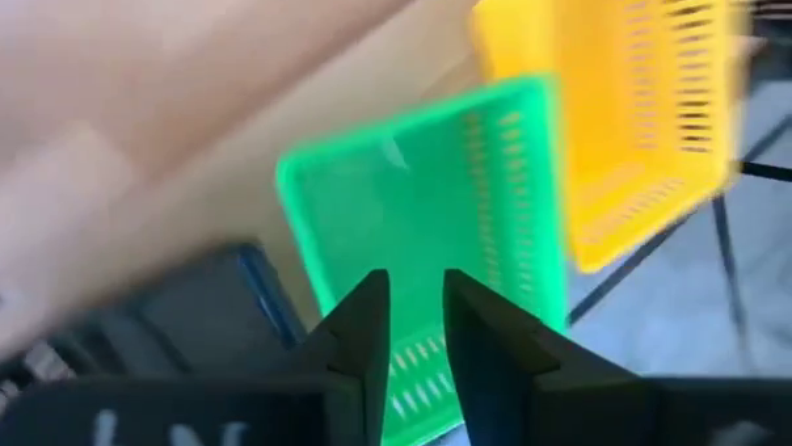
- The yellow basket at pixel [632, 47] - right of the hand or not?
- Yes
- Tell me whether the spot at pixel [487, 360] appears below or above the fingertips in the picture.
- Below
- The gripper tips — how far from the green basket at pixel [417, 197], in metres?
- 0.144 metres
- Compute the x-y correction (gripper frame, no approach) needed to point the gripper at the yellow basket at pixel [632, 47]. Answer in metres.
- Right: 0.151 metres / up: 0.070 metres
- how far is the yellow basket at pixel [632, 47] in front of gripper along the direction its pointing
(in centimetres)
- 18.3 centimetres
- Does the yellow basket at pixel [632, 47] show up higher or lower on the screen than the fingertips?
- Higher
